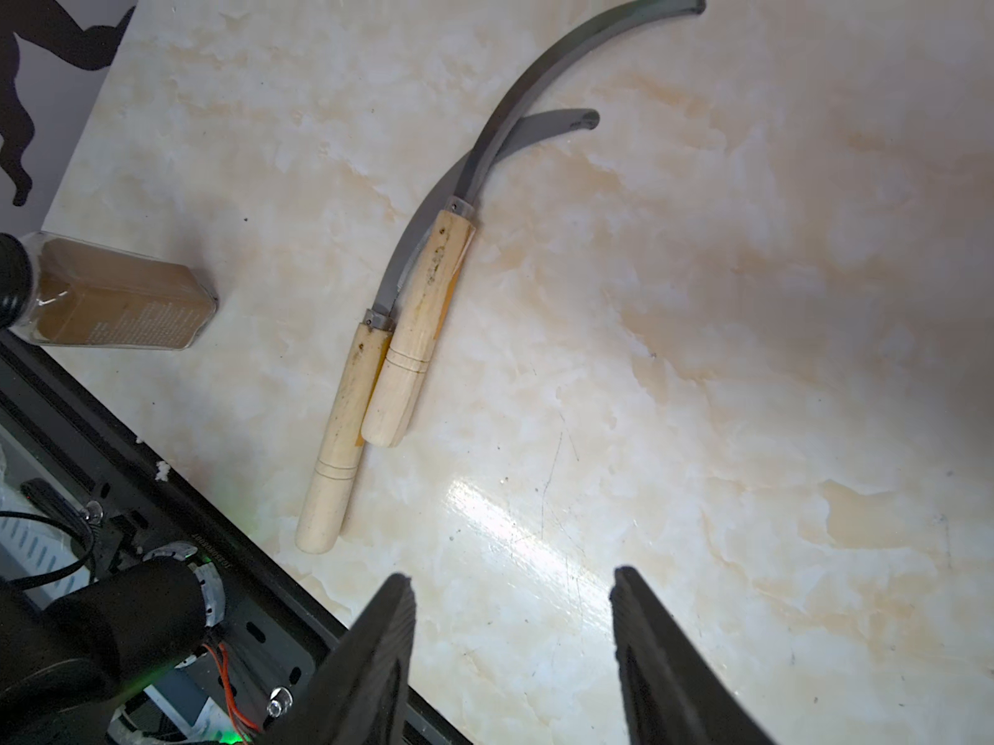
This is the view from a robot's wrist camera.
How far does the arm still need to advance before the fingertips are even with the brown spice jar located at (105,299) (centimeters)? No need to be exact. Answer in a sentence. In the pointing direction, the distance still to close between the jaws and the brown spice jar located at (105,299) is 14 centimeters.
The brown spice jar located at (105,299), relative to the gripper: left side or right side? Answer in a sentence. Relative to my fingers, the brown spice jar located at (105,299) is on my left.
